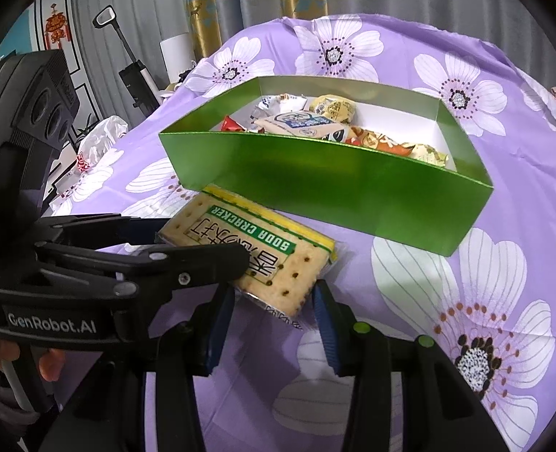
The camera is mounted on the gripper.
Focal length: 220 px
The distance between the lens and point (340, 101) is 9.0 inches.
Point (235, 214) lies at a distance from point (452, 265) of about 6.5 inches.
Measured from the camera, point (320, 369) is 4.0 inches away.
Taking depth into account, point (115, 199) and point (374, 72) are 21.5 inches apart.
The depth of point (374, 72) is 14.8 inches.
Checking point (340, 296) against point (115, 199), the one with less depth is point (340, 296).
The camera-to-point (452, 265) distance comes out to 5.1 inches.
